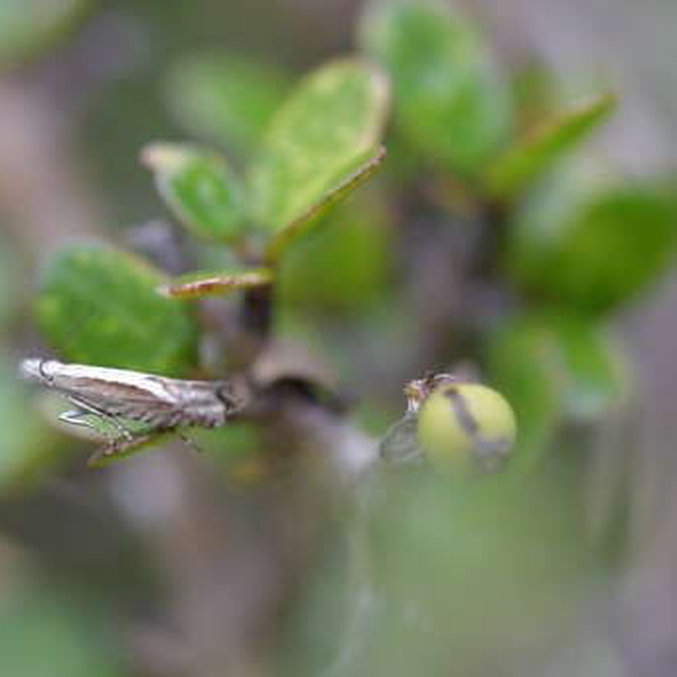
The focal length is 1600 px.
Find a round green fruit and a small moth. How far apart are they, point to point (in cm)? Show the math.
Round green fruit: at (466, 427), depth ≈ 7.0 cm
Small moth: at (135, 395), depth ≈ 7.5 cm
Offset across the image ≈ 1.5 cm
Depth offset = 7.5 - 7.0 = 0.5 cm
Distance = √(offset across the image² + depth offset²) = √(1.5² + 0.5²) = 1.6 cm
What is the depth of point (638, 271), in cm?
10.3
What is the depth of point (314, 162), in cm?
8.7
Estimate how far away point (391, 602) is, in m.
0.099
